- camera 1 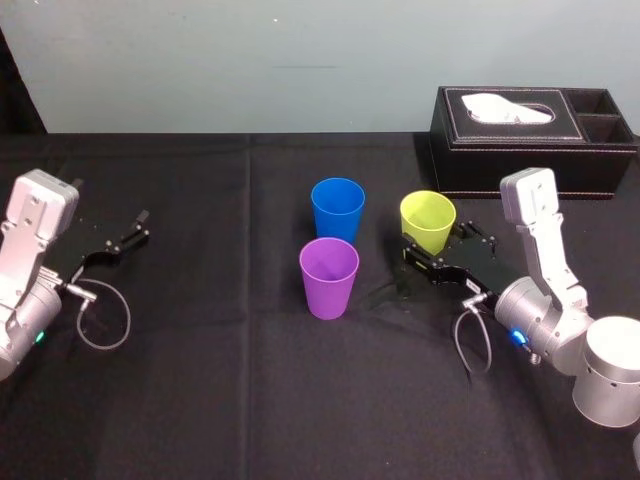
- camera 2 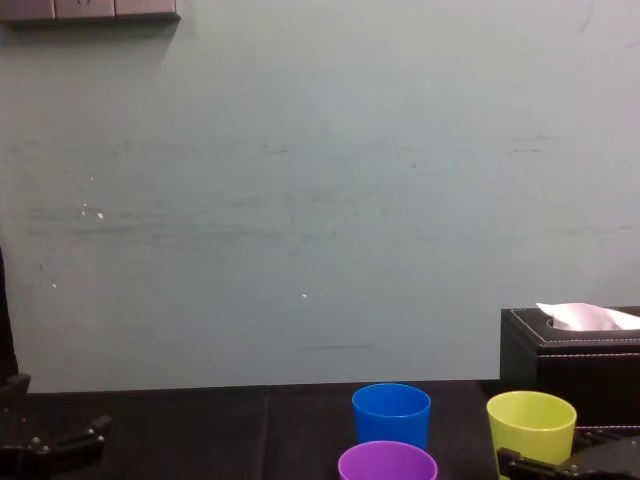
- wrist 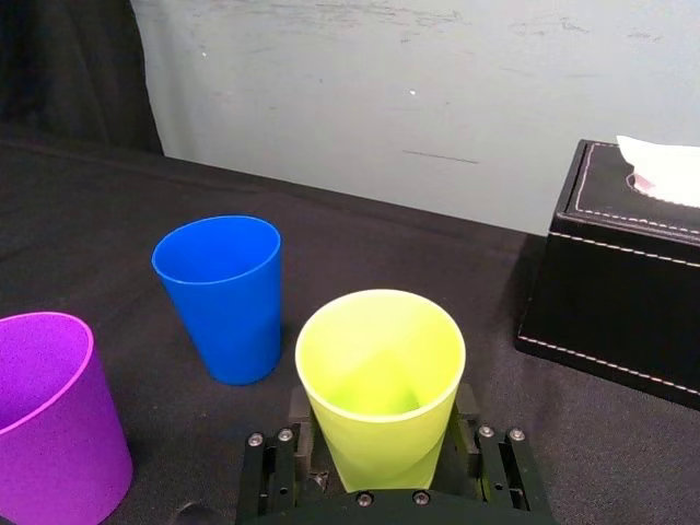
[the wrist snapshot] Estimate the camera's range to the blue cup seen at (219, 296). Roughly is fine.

Around 20 centimeters

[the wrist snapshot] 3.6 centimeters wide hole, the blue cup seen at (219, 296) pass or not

No

